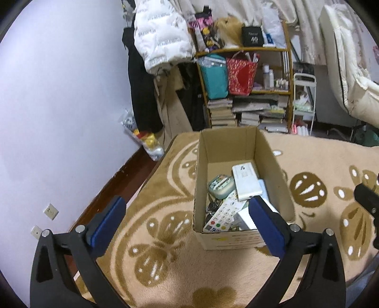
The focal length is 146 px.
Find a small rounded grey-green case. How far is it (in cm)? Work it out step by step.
Position in the image: (219, 186)
Endpoints: (210, 194), (234, 178)
Size in pixels = sqrt((234 - 210)^2 + (194 - 178)^2) = 29 px
True size ≈ 6.1 cm
Distance from the camera = focal length * true size / size in pixels = 146 * 6.1 / 29 = 30.7 cm
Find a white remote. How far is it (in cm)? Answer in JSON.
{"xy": [225, 213], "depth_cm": 25.4}
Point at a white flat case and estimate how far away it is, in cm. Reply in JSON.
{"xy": [246, 181], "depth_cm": 28.9}
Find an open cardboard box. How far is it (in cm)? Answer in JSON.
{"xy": [277, 171], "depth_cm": 22.0}
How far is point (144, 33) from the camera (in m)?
0.58
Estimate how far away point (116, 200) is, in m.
0.09
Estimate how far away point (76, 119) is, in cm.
75.9
